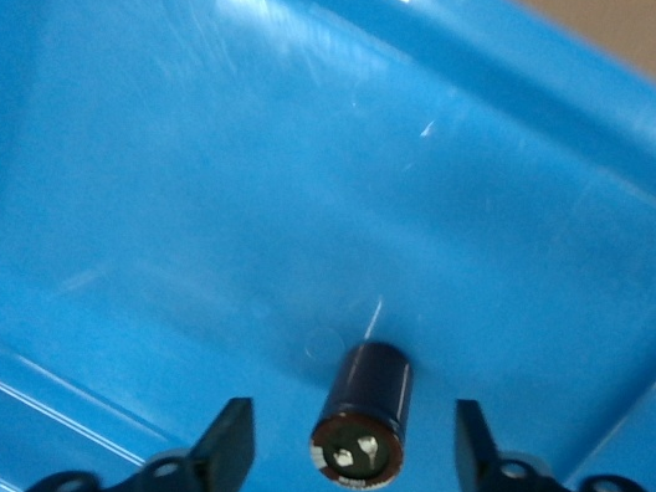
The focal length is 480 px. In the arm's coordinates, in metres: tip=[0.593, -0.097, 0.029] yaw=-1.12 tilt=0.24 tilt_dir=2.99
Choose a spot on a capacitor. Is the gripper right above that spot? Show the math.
Capacitor: at (358, 435)
Spot straight below the gripper: (352, 437)
Error right in the picture ≈ 0.005 m
Error up in the picture ≈ 0.013 m
Picture right, in the arm's axes = (cos(yaw), sin(yaw)) = (cos(-1.12), sin(-1.12)) = (0.436, -0.900)
Picture up, in the arm's axes = (-sin(yaw), cos(yaw)) = (0.900, 0.436)
Move = error right × picture right + error up × picture up = 0.005 × (0.436, -0.900) + 0.013 × (0.900, 0.436) = (0.014, 0.001) m
Goal = tip + move = (0.593, -0.097) + (0.014, 0.001) = (0.607, -0.096) m
Distance to move = √(0.014² + 0.001²) = 0.014 m
Lined up (within 0.02 m)? 0.014 < 0.02, so yes
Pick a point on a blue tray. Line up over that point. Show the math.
Blue tray: at (264, 162)
Spot straight below the gripper: (352, 437)
Error right in the picture ≈ -0.035 m
Error up in the picture ≈ 0.090 m
Picture right, in the arm's axes = (cos(yaw), sin(yaw)) = (cos(-1.12), sin(-1.12)) = (0.436, -0.900)
Picture up, in the arm's axes = (-sin(yaw), cos(yaw)) = (0.900, 0.436)
Move = error right × picture right + error up × picture up = -0.035 × (0.436, -0.900) + 0.090 × (0.900, 0.436) = (0.066, 0.071) m
Goal = tip + move = (0.593, -0.097) + (0.066, 0.071) = (0.659, -0.026) m
Distance to move = √(0.066² + 0.071²) = 0.097 m
Already lined up (within 0.02 m)? 0.097 ≥ 0.02, so no
